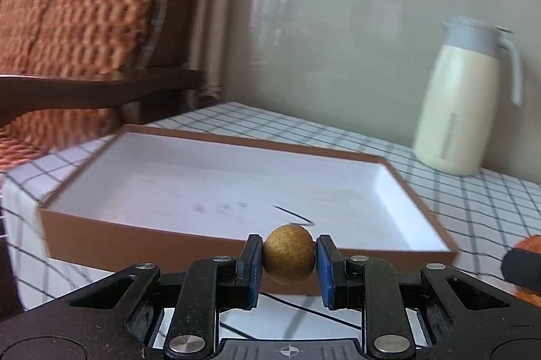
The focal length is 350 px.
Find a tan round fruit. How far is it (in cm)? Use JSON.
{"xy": [288, 259], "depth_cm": 12.8}
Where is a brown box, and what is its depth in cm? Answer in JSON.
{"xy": [167, 198], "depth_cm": 34.4}
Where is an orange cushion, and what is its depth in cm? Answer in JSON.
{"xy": [11, 152], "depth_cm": 69.3}
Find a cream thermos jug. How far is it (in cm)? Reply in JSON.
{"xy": [459, 105], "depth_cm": 52.6}
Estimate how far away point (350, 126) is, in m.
0.76
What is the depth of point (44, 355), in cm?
4.7
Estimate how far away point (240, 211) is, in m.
0.35
